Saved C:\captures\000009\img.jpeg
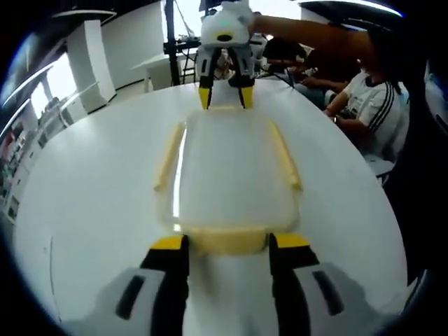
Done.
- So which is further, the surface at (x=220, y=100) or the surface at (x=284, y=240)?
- The surface at (x=220, y=100) is further away.
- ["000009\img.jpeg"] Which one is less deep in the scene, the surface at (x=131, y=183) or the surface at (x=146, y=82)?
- The surface at (x=131, y=183) is nearer.
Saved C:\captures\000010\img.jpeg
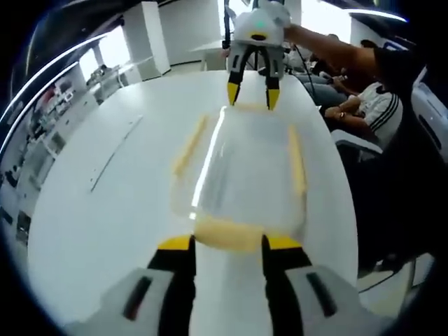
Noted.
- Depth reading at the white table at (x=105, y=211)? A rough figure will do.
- Maybe 22 centimetres.
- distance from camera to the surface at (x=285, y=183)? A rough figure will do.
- It's roughly 23 centimetres from the lens.
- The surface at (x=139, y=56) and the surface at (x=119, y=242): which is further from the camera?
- The surface at (x=139, y=56), by depth.
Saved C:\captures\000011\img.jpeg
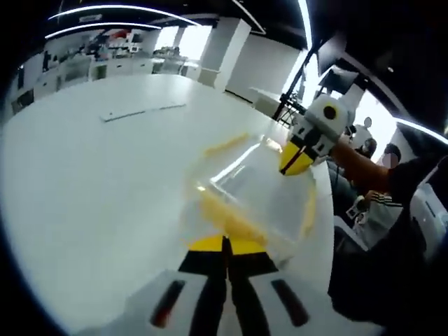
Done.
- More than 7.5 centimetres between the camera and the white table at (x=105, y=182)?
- Yes.
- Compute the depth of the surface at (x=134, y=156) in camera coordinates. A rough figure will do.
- Estimated at 22 centimetres.
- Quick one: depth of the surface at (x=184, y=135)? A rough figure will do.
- The depth is 33 centimetres.
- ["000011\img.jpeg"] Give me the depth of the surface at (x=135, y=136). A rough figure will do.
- 26 centimetres.
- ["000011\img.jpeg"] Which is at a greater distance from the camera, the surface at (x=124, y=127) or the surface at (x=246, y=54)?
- It would be the surface at (x=246, y=54).
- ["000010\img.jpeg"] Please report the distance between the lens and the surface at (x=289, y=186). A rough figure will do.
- It's 23 centimetres away.
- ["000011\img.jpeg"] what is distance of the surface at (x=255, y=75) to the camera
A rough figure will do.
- Approximately 415 centimetres.
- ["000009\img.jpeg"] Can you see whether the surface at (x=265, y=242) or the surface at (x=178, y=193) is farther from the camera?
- The more distant is the surface at (x=178, y=193).
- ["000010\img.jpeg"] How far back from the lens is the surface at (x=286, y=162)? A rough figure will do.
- Roughly 26 centimetres.
